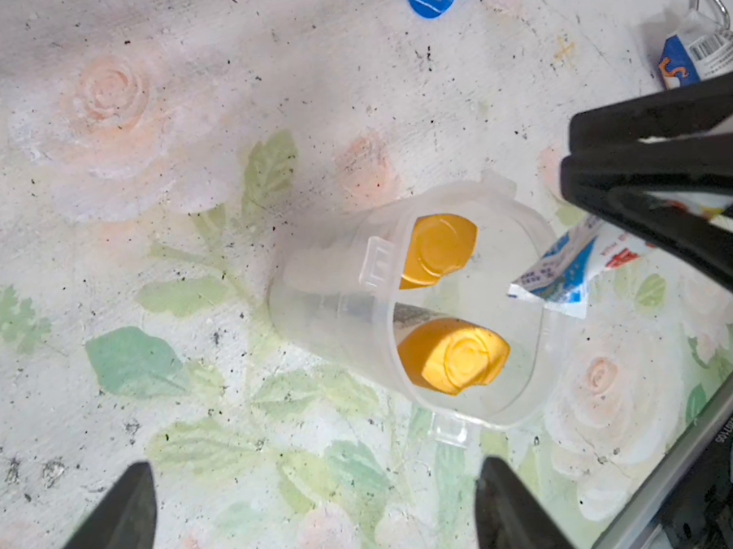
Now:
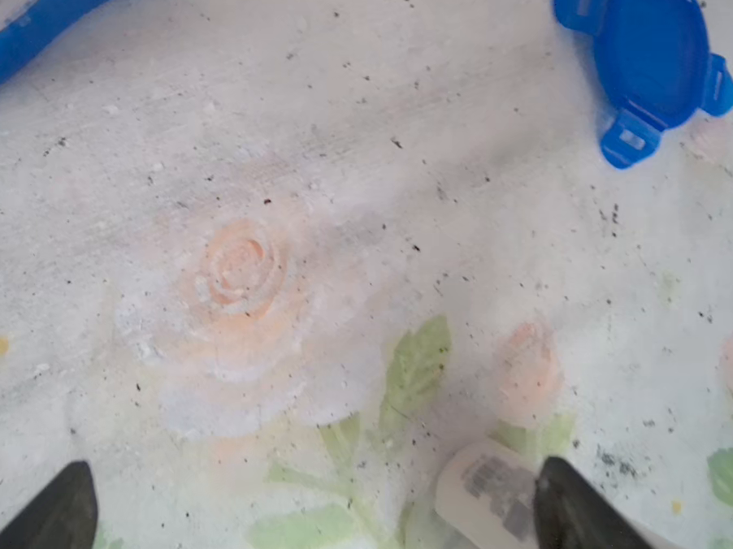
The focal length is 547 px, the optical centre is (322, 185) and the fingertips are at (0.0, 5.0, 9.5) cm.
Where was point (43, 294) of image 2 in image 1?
out of view
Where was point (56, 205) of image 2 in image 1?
out of view
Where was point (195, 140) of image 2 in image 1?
out of view
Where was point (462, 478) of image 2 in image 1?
[320, 255]
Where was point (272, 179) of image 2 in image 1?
[130, 26]
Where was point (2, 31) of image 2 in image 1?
out of view
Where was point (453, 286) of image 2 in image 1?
[293, 108]
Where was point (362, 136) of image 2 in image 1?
out of view
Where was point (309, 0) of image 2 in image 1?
out of view
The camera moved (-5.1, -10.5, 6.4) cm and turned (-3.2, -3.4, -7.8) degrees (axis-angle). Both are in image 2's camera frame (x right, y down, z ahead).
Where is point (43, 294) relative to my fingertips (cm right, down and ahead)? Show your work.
In image 1: out of view, so can't triangulate
Depth ~ 19.5 cm
Right of the camera ~ -9.9 cm
Down from the camera ~ 3.6 cm
Offset = (right, down, depth) - fingertips = (-9.9, 3.6, 19.5) - (0.0, 5.0, 9.5) = (-9.9, -1.4, 10.0) cm
Between the fingers? no
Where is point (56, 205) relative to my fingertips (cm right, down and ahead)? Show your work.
In image 1: out of view, so can't triangulate
Depth ~ 19.7 cm
Right of the camera = (x - centre x) * depth / focal length = (56 - 322) * 19.7 / 547 = -9.6 cm
Down from the camera = (y - centre y) * depth / focal length = (205 - 185) * 19.7 / 547 = 0.7 cm
Offset = (right, down, depth) - fingertips = (-9.6, 0.7, 19.7) - (0.0, 5.0, 9.5) = (-9.6, -4.3, 10.2) cm
Between the fingers? no
